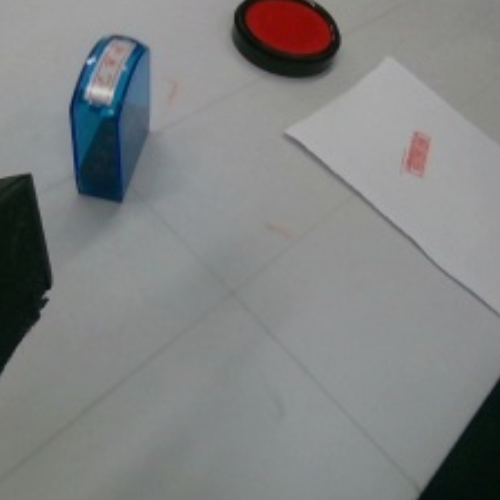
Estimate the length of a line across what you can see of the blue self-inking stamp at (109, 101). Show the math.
Physical size ≈ 6.9 cm
Endpoints: (109, 36), (109, 199)
Size in pixels = 199 - 36 = 163 px
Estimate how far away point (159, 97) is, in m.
0.265
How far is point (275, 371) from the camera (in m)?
0.197
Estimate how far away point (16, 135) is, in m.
0.233
